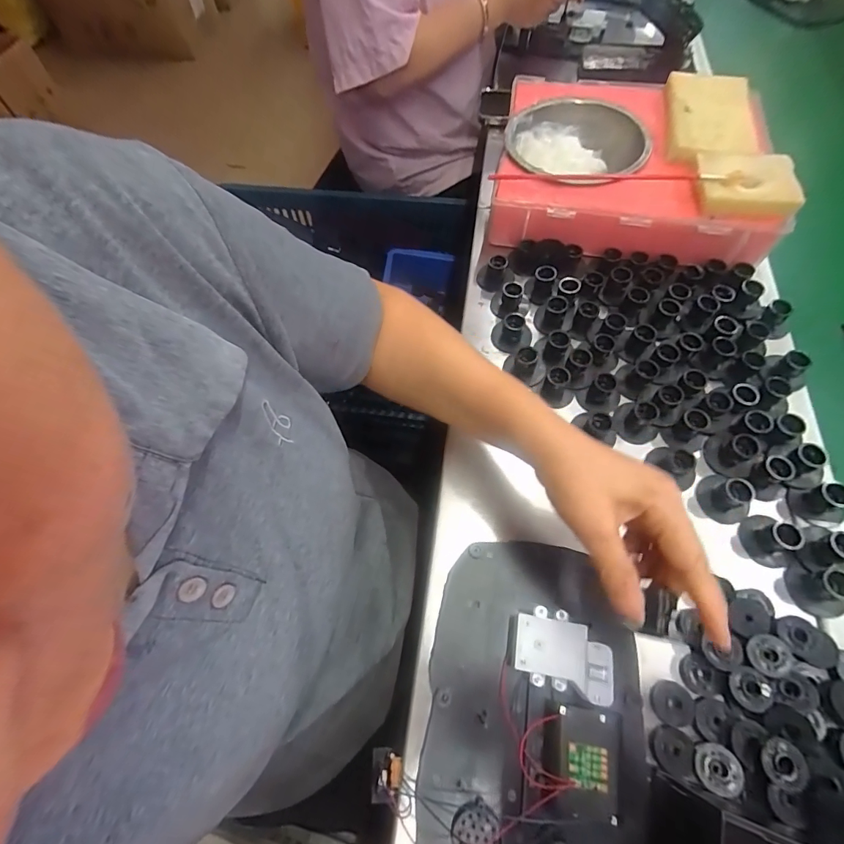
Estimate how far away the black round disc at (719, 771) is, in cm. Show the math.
Endpoints: (720, 744), (720, 797)
Real size ≈ 3.5 cm
Apparent size = 797 − 744 = 53 px
Focal length ≈ 420 px
Depth = focal length × real size / apparent size = 420 × 3.5 / 53 = 27.7 cm
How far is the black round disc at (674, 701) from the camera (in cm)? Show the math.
Endpoints: (671, 680), (671, 726)
Real size ≈ 3.2 cm
Apparent size = 726 − 680 = 46 px
Depth = focal length × real size / apparent size = 420 × 3.2 / 46 = 29.2 cm
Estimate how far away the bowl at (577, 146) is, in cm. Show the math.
Endpoints: (504, 136), (651, 146)
Real size ≈ 17.9 cm
Apparent size = √((651 − 504)² + (146 − 136)²) = 147 px
Depth = focal length × real size / apparent size = 420 × 17.9 / 147 = 51.1 cm
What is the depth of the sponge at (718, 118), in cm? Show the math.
Endpoints: (666, 142), (759, 142)
Real size ≈ 10.4 cm
Apparent size = 759 − 666 = 93 px
Depth = focal length × real size / apparent size = 420 × 10.4 / 93 = 47.0 cm
